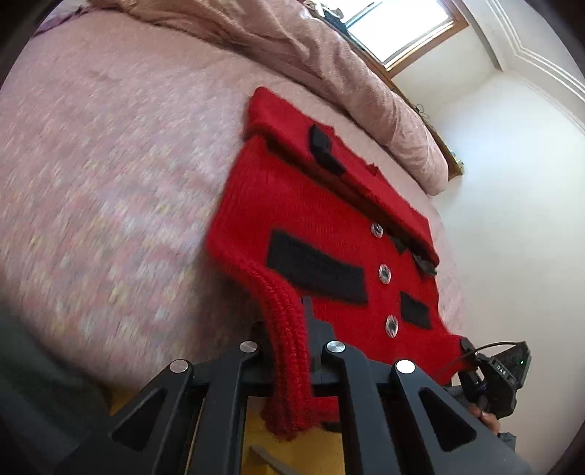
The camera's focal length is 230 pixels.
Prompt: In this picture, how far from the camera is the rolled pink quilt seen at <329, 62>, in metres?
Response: It's 0.422 m away.

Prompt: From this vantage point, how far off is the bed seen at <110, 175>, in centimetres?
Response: Approximately 12.1 cm.

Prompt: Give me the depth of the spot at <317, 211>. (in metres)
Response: About 0.242 m.

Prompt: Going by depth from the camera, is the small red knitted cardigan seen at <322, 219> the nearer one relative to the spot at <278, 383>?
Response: Nope.

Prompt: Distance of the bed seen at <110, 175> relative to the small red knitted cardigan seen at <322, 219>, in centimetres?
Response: I'd say 20.8 cm.

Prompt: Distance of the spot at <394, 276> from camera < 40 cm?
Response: Yep.

